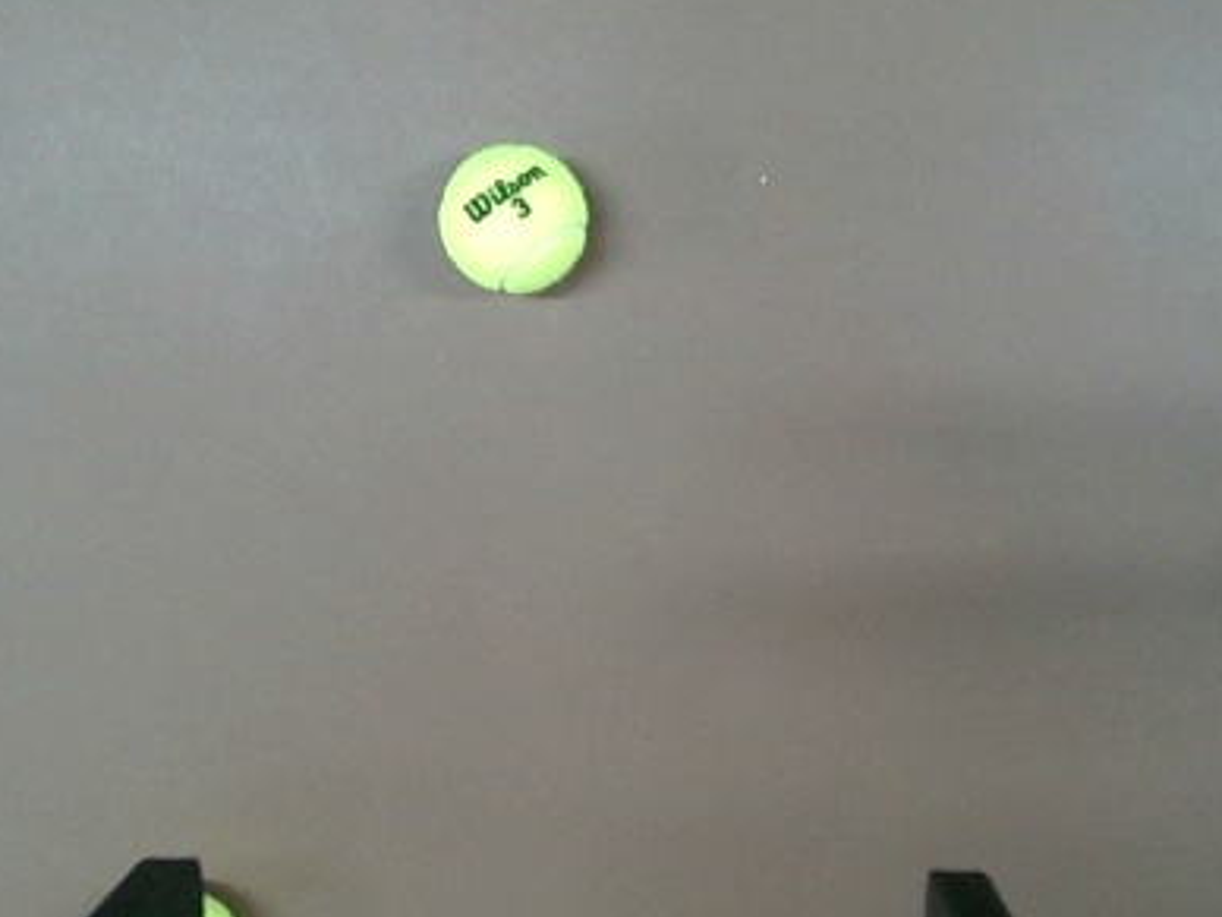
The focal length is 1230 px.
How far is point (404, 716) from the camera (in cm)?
64.7
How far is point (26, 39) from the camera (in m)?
0.589
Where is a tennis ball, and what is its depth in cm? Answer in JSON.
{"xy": [511, 212], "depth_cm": 54.5}
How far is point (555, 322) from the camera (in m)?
0.615
